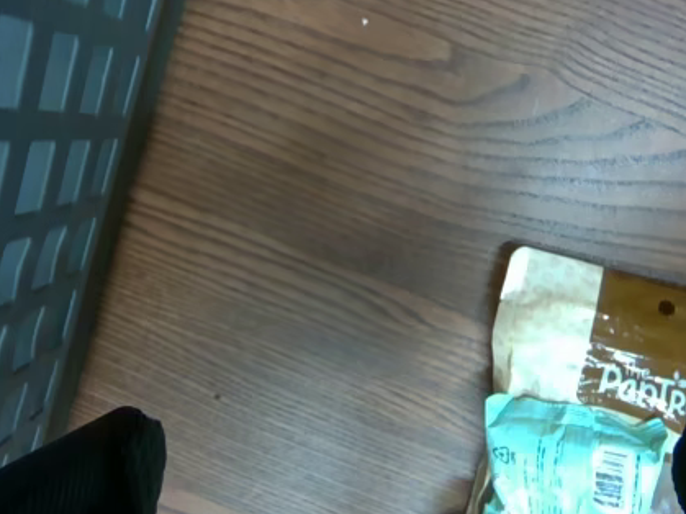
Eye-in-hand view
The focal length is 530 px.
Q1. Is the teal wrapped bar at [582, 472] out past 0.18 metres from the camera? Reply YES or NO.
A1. YES

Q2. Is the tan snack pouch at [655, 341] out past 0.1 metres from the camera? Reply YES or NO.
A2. YES

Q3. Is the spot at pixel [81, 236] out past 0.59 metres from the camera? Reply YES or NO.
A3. NO

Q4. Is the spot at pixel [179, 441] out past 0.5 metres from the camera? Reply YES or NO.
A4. NO

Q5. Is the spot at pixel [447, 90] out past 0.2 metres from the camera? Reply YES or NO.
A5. YES

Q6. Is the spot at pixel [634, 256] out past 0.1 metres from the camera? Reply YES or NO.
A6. YES

